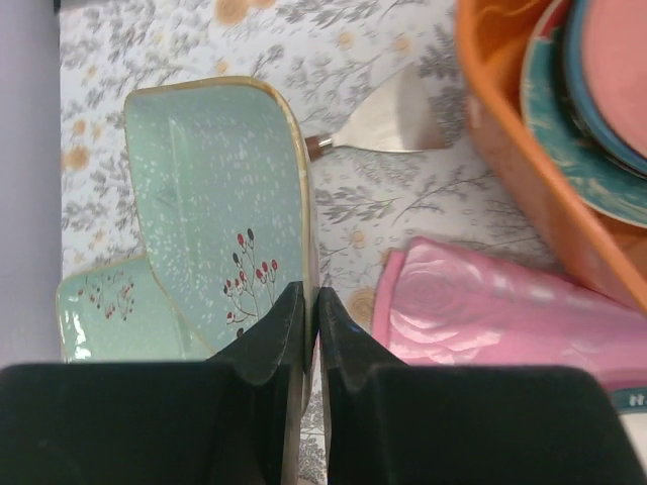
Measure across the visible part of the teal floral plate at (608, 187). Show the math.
Physical size ≈ 15.3 cm
Edge pixels: (534, 30), (612, 217)
Size in the image = √((612 − 534)² + (217 − 30)²) = 203 px
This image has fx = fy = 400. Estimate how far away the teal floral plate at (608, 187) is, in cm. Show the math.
Distance = focal length × physical size / size in the image = 400 × 15.3 / 203 = 30.1 cm
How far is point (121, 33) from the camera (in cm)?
46.8
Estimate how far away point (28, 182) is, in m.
0.483
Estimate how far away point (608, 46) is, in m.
0.265
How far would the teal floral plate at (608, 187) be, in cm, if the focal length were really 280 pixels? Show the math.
Distance = focal length × physical size / size in the image = 280 × 15.3 / 203 = 21.1 cm
